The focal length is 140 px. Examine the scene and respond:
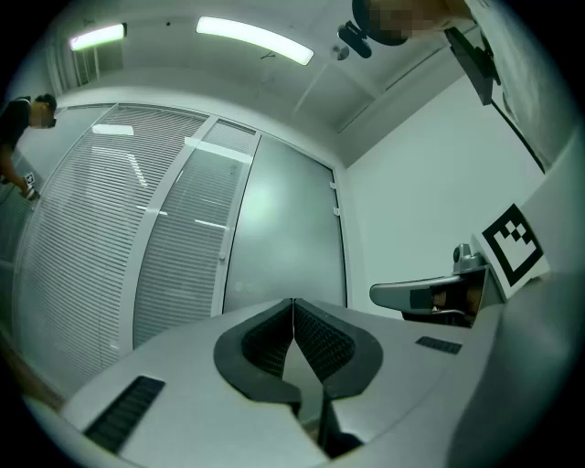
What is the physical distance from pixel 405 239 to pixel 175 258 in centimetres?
145.1

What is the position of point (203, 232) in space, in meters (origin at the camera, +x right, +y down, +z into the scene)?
(-0.462, 0.001, 0.646)

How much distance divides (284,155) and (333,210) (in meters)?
0.670

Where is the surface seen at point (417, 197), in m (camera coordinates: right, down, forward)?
(0.969, -0.268, 0.838)

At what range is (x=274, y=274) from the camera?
761 millimetres

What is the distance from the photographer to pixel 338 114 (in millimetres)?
1911

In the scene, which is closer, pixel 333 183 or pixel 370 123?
pixel 333 183

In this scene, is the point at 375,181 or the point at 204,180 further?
the point at 375,181

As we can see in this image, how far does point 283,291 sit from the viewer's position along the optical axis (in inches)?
29.60

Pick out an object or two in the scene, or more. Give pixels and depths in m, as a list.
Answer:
- door [284,239]: 0.871 m

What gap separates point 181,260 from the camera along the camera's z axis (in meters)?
0.552

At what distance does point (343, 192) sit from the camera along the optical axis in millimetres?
1373

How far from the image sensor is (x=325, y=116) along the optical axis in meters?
1.938

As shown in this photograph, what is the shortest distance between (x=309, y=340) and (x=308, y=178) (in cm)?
126.6

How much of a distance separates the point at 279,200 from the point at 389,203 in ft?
3.110

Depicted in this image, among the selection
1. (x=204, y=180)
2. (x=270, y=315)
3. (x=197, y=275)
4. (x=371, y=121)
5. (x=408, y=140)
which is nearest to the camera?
(x=270, y=315)

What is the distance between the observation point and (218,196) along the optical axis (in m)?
0.745

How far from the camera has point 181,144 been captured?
0.714 metres
